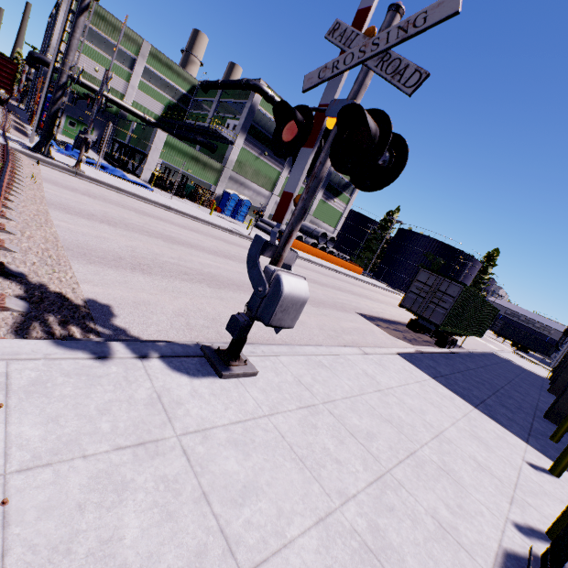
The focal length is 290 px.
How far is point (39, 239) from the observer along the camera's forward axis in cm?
600

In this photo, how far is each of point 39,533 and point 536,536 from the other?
5.77 m

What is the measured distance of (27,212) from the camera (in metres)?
7.05

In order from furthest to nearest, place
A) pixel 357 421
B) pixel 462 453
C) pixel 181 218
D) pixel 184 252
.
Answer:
pixel 181 218 > pixel 184 252 > pixel 462 453 > pixel 357 421

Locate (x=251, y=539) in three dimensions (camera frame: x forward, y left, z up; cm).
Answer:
(232, 26, -200)

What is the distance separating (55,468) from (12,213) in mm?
6885

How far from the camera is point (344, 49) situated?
12.6 ft

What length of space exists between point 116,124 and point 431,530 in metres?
48.9

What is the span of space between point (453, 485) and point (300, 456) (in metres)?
2.60

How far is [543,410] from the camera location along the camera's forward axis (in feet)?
40.5

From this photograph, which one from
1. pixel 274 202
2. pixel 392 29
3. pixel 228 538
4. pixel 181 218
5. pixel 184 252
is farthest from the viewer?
pixel 274 202

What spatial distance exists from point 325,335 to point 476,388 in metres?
6.11

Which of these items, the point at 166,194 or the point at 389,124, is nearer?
the point at 389,124

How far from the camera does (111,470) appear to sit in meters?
2.30

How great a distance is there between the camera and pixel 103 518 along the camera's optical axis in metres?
1.99

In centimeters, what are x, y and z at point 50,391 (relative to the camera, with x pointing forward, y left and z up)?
(269, 216, -99)

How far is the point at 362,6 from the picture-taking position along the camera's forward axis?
389 centimetres

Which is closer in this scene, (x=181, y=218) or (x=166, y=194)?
(x=181, y=218)

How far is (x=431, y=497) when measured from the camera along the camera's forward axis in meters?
3.80

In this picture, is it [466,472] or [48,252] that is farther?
[48,252]

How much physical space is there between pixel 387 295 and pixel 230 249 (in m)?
26.1

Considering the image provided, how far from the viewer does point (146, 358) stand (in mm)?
3741

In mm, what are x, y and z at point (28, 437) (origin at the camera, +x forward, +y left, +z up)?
(2240, 1967, -1181)
